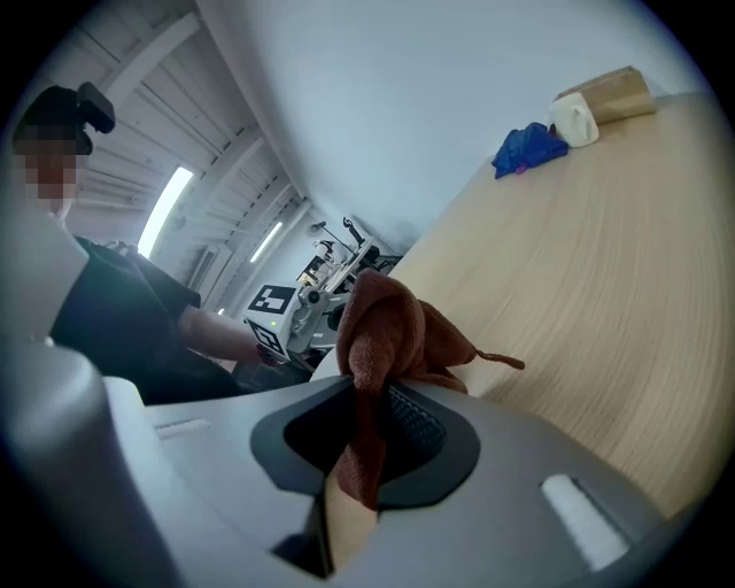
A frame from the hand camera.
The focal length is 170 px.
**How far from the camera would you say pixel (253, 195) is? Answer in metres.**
2.92

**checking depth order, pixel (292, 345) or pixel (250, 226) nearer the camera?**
pixel (292, 345)

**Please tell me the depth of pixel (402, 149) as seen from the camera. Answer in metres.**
0.82

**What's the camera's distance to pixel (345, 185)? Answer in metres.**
1.73

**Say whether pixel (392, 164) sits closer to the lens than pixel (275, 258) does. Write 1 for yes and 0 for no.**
1

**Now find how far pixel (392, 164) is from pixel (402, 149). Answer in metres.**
0.19

